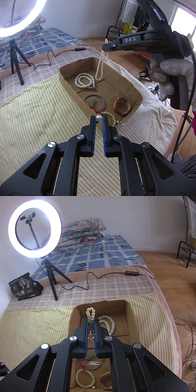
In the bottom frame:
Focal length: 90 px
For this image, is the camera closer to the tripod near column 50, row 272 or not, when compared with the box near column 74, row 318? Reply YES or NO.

NO

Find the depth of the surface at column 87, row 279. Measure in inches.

18.5 inches

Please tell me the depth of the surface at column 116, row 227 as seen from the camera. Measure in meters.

1.143 meters

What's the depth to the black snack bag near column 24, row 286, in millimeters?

414 millimeters

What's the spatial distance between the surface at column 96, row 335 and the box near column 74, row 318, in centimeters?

19.7 centimeters

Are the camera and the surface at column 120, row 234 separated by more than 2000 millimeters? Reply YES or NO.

NO

